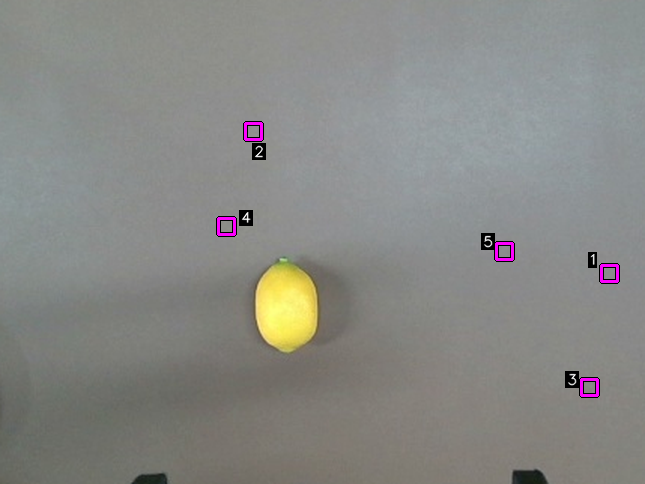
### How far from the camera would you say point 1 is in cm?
57.4 centimetres.

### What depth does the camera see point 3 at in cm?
58.5 centimetres.

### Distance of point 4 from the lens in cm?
61.2 centimetres.

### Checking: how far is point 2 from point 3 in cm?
44.0 centimetres.

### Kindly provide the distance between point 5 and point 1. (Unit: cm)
11.3 centimetres.

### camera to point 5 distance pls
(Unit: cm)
58.4 centimetres.

